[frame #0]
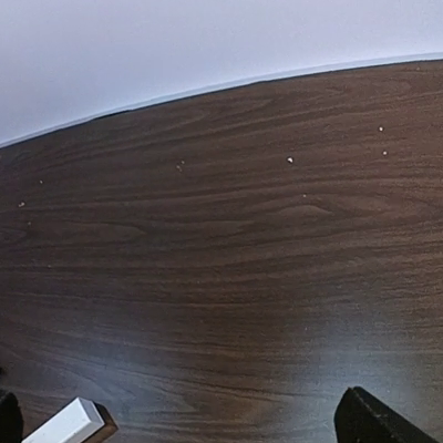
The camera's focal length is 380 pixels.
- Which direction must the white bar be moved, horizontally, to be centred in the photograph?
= right
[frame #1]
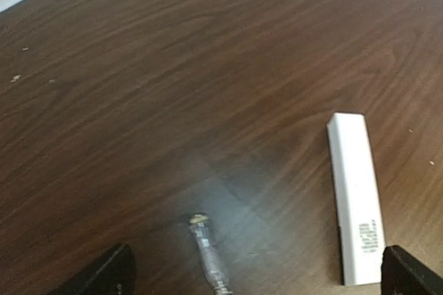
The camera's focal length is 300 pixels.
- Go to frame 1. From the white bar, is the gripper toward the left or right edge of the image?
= left
